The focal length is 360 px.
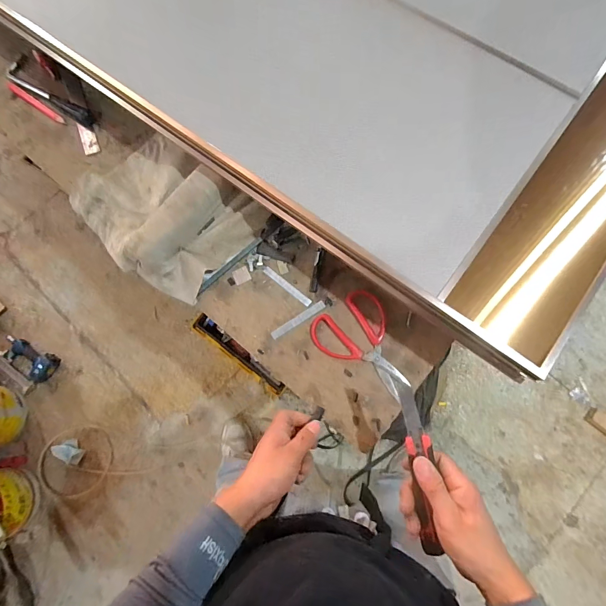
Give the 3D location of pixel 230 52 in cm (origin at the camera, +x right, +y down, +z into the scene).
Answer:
(-11.6, -40.5, 57.7)

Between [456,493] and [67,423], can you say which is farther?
[67,423]

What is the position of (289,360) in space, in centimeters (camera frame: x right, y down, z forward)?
(-2.3, 9.5, 59.6)

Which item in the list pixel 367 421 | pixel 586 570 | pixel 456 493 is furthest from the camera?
pixel 586 570

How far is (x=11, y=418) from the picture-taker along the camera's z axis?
52.78 inches

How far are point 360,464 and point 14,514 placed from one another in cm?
127.1

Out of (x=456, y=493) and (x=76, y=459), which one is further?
(x=76, y=459)

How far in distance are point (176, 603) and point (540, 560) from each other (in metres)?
1.480

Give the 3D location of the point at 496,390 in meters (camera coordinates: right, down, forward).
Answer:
(0.766, 0.347, 1.415)

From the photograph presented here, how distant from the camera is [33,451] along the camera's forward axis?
139.2 centimetres

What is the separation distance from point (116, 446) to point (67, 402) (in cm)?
27.7

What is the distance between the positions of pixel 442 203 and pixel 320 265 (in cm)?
22.5

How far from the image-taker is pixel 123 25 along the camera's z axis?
0.802 m

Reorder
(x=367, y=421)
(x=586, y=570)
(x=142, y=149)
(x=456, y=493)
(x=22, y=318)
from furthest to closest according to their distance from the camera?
1. (x=22, y=318)
2. (x=586, y=570)
3. (x=142, y=149)
4. (x=367, y=421)
5. (x=456, y=493)

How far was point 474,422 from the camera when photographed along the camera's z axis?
4.573 ft

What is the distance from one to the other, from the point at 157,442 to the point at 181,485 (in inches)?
7.58

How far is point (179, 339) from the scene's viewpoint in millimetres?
1495

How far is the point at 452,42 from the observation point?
0.556 m

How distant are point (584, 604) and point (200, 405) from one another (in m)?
1.553

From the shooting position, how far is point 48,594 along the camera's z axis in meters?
1.315

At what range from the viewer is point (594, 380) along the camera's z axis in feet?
4.706

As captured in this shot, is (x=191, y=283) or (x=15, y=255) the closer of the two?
(x=191, y=283)

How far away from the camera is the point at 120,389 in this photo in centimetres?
148.0
